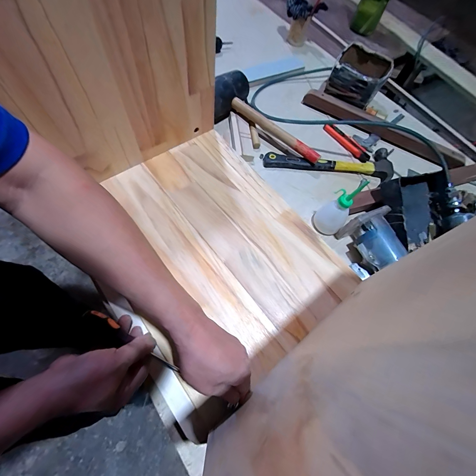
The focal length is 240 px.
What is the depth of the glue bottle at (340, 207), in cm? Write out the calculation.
Edges: (368, 180), (317, 231)
True size parallel to the image plane ≈ 14.9 cm
Apparent size = √((368 − 317)² + (231 − 180)²) = 72 px
Depth = focal length × true size ÷ apparent size = 240 × 14.9 ÷ 72 = 49.7 cm
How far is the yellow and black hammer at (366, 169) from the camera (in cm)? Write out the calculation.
Edges: (263, 166), (391, 162)
True size parallel to the image plane ≈ 33.2 cm
Apparent size = √((391 − 263)² + (166 − 162)²) = 128 px
Depth = focal length × true size ÷ apparent size = 240 × 33.2 ÷ 128 = 62.3 cm
